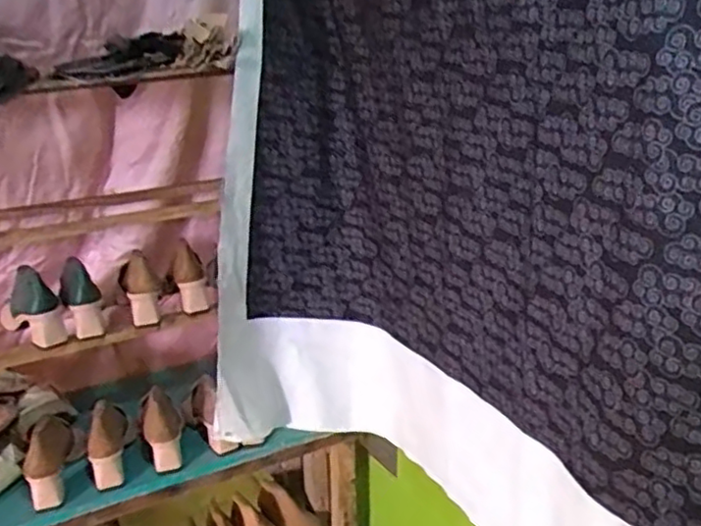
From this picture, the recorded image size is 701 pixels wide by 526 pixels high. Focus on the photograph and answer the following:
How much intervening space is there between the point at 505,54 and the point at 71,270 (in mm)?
767

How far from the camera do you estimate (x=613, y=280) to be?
0.722 m

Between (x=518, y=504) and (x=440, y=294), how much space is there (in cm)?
32.7

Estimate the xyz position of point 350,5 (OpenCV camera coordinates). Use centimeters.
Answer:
(0.1, -43.5, 115.4)

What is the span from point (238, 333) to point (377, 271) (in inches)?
11.33

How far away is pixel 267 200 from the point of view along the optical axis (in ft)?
4.086

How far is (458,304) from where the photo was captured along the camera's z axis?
1044 mm

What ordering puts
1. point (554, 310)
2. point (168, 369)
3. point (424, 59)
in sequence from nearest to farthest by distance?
1. point (554, 310)
2. point (424, 59)
3. point (168, 369)

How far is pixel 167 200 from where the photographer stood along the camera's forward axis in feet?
4.611

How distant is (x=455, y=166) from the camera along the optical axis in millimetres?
986

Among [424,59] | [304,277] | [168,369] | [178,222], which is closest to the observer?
[424,59]

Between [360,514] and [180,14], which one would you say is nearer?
[180,14]

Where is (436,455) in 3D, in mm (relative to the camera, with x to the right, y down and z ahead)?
(147, 330, 1168)

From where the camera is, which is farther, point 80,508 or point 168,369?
point 168,369

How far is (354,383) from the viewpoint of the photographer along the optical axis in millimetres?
1338

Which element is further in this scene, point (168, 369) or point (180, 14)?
point (168, 369)

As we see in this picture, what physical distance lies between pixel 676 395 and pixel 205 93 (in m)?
1.078

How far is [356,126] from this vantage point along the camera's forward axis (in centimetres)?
122.5

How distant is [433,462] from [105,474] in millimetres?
560

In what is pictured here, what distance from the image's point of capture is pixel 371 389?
134.1 cm

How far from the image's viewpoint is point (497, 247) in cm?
92.7

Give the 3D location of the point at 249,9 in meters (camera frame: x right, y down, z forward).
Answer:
(-0.171, -0.431, 1.161)

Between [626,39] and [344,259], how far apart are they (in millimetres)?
736
